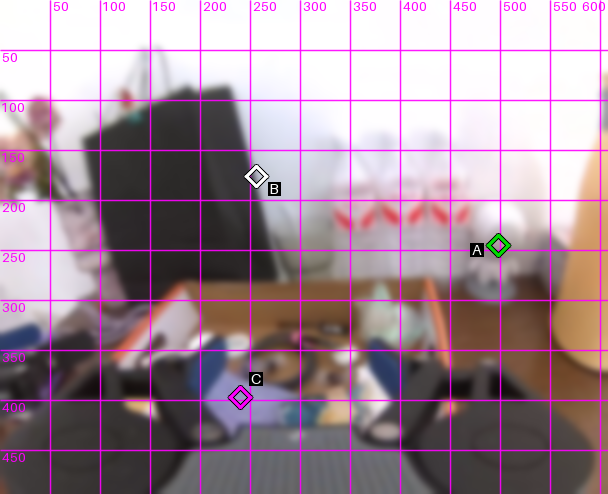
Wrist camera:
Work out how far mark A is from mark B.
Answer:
35.4 centimetres
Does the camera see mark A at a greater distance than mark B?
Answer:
no
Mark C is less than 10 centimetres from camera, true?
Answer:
no
